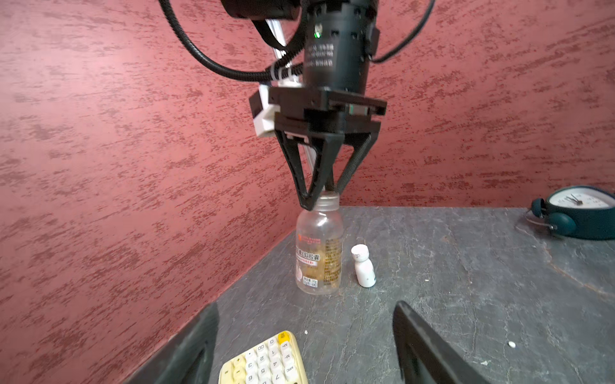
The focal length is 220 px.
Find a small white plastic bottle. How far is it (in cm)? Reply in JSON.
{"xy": [364, 267], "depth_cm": 41.0}
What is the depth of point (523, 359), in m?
0.25
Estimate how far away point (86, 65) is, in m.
0.40
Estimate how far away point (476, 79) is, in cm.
50.1
